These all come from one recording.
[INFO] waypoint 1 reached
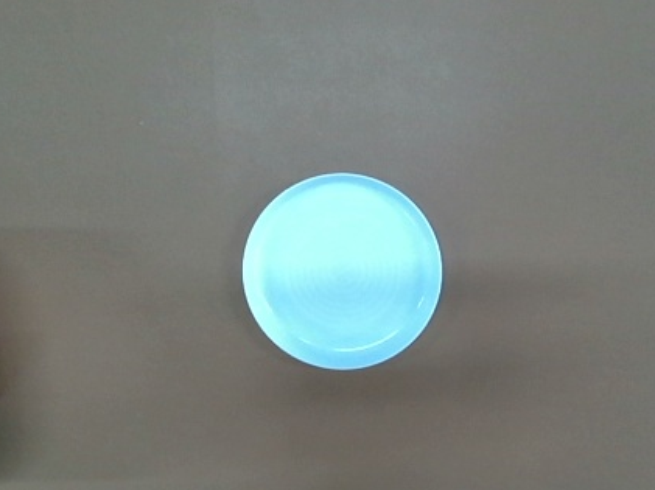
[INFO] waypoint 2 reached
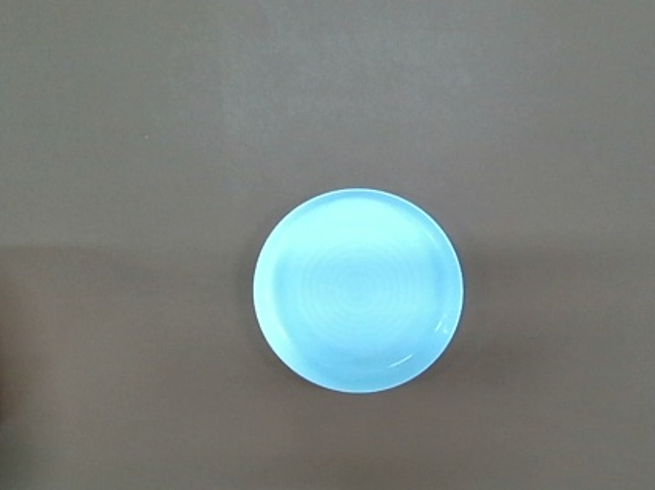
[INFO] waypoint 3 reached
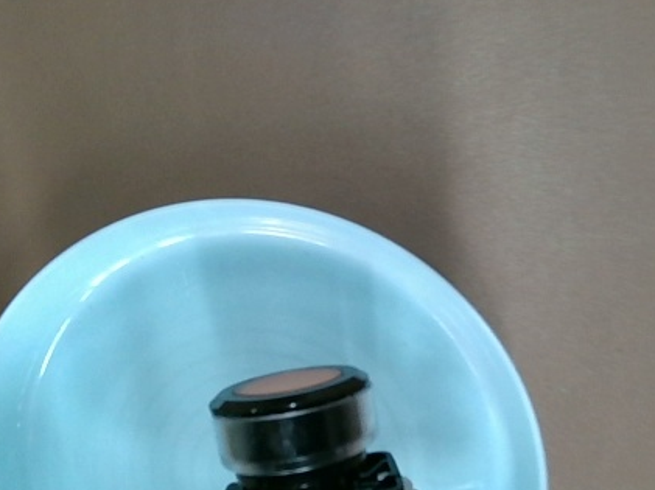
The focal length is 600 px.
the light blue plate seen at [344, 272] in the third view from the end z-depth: 57.2 cm
